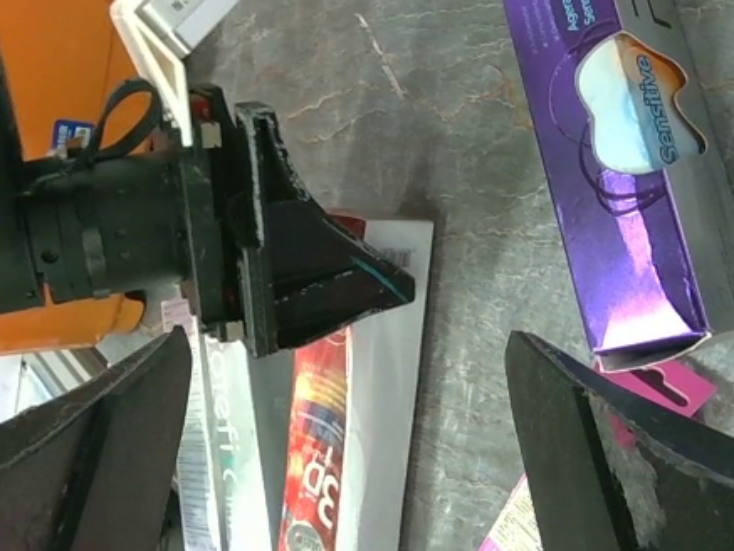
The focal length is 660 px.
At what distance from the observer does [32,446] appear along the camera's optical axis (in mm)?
84

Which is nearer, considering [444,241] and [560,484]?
[560,484]

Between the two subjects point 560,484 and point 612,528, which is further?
point 560,484

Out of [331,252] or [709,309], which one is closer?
[709,309]

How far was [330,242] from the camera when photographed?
0.927 feet

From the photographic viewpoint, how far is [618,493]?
89 mm

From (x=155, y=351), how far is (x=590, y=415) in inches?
3.16

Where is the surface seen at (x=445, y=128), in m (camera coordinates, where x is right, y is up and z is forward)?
(0.039, 0.074, 0.327)

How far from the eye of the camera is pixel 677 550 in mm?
74

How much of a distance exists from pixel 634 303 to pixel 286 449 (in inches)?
9.06

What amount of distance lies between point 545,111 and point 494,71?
78 mm

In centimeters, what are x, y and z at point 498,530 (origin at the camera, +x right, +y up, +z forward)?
(5.4, -10.5, 27.3)

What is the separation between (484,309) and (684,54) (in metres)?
0.14

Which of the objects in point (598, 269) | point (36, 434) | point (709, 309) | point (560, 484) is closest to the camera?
point (36, 434)

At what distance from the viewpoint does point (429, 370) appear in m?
0.34

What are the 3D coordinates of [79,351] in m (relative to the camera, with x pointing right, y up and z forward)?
(-0.290, -0.077, 0.657)

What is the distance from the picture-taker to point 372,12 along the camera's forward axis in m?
0.36

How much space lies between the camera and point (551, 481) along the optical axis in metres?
0.12

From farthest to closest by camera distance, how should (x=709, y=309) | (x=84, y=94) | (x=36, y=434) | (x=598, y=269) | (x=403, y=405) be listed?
1. (x=84, y=94)
2. (x=403, y=405)
3. (x=598, y=269)
4. (x=709, y=309)
5. (x=36, y=434)

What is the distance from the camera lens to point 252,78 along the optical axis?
439 mm

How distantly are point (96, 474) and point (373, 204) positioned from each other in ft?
0.92

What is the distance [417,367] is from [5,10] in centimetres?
32.8

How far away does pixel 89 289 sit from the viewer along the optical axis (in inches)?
9.93
